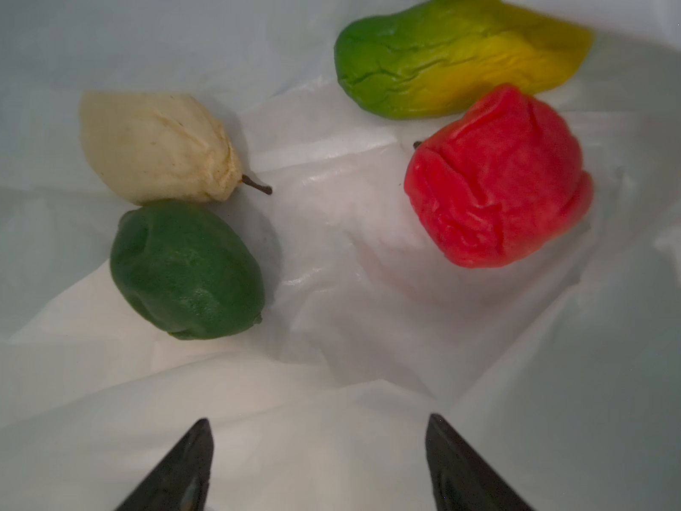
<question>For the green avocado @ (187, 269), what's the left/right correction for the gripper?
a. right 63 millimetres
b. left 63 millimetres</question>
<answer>b</answer>
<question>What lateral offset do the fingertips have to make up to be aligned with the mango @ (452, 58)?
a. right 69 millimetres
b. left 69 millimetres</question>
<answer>a</answer>
